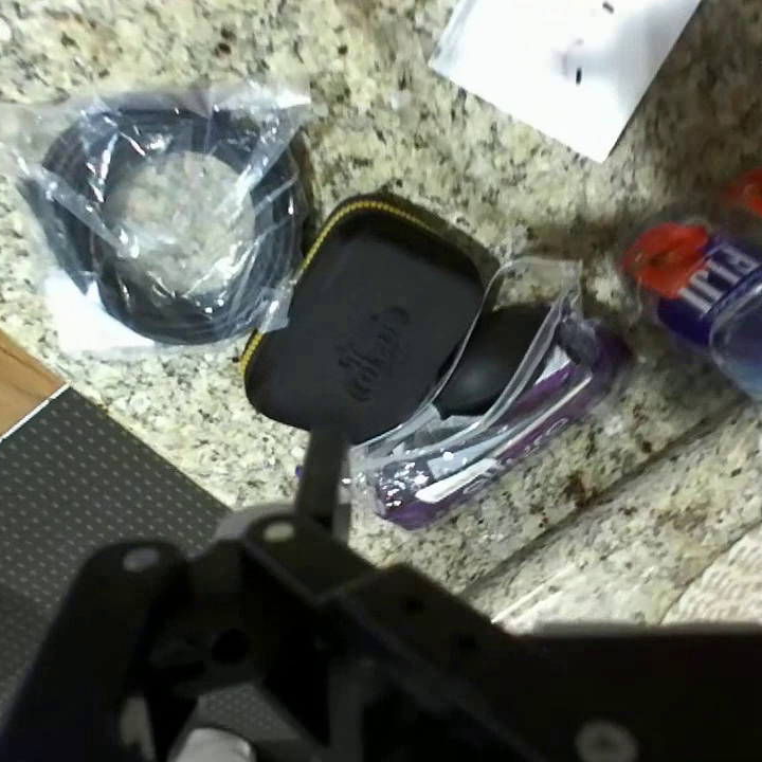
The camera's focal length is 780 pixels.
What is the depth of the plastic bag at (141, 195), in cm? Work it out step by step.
Actual size ≈ 13.2 cm
Endpoints: (134, 93), (153, 347)
Size in the image = √((153 - 134)² + (347 - 93)²) = 255 px
Depth = focal length · actual size / size in the image = 780 · 13.2 / 255 = 40.4 cm
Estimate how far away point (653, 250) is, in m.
0.470
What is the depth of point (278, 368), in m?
0.420
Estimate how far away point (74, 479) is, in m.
1.492
